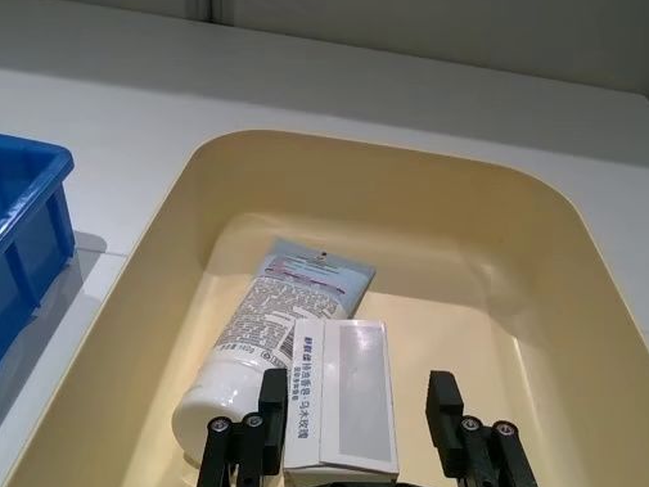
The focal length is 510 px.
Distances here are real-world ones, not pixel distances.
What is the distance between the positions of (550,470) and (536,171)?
0.326m

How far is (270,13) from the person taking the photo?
69.5 cm

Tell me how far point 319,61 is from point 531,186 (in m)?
0.387

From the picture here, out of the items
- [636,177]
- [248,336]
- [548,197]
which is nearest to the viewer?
[248,336]

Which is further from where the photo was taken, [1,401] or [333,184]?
[333,184]

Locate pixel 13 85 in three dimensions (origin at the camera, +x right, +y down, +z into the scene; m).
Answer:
(-0.323, -0.164, 0.525)

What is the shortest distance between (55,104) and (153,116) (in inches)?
3.87

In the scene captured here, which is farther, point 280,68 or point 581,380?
point 280,68

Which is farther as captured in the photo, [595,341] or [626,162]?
[626,162]

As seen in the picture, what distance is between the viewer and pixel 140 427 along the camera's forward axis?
0.250 metres

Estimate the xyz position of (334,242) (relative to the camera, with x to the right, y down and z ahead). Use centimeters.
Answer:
(0.8, -0.1, 37.9)

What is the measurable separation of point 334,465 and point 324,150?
23.7cm

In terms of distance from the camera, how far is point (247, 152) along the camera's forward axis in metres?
0.342

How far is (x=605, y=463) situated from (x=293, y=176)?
0.251 m

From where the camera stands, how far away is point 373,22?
0.693 m

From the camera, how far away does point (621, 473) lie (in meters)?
0.232

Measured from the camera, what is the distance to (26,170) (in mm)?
312

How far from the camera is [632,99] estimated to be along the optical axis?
0.676 meters

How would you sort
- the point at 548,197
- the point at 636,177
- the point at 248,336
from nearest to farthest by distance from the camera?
1. the point at 248,336
2. the point at 548,197
3. the point at 636,177

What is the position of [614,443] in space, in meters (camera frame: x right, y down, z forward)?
(0.141, 0.098, 0.240)

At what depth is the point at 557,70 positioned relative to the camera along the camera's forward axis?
72.3cm

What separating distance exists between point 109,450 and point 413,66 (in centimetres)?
59.2

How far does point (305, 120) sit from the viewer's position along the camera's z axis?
21.19 inches
